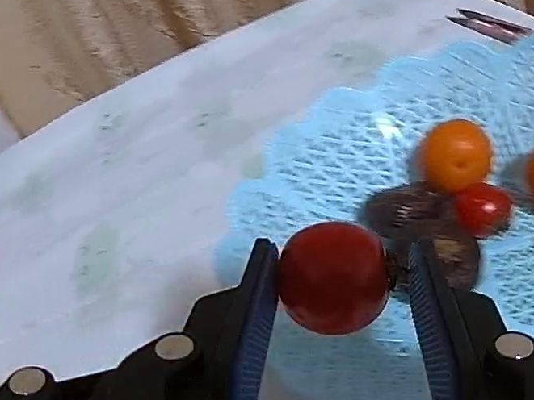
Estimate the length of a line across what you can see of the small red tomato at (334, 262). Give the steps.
Actual size ≈ 2.9 cm
Edges: (334, 222), (334, 335)
Size in pixels = 335 - 222 = 113 px
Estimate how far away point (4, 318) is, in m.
0.297
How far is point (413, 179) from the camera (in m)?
0.271
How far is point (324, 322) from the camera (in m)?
0.114
